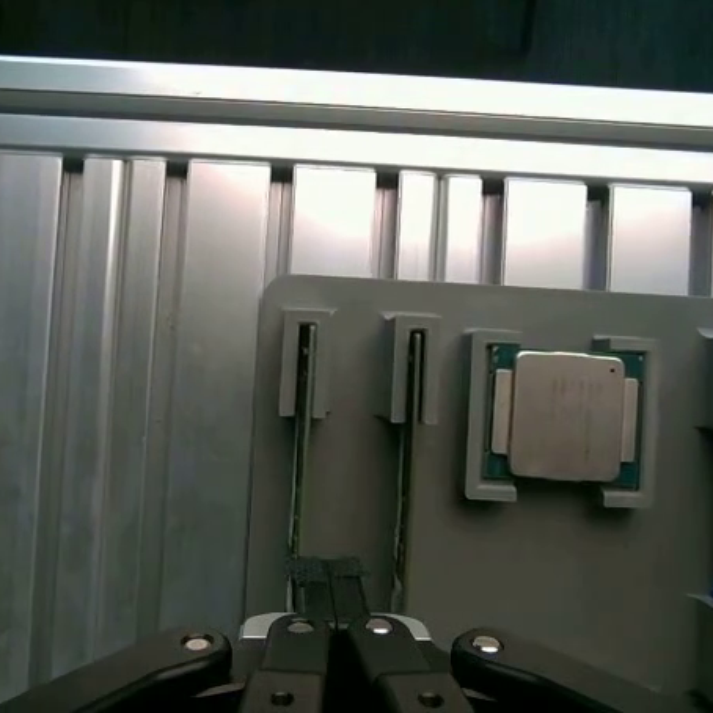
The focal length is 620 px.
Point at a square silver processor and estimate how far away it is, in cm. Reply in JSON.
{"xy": [567, 394], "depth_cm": 20.8}
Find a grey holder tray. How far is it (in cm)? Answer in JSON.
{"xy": [585, 567], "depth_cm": 21.9}
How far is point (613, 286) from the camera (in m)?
0.230
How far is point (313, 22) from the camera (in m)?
1.088
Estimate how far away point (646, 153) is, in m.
0.234
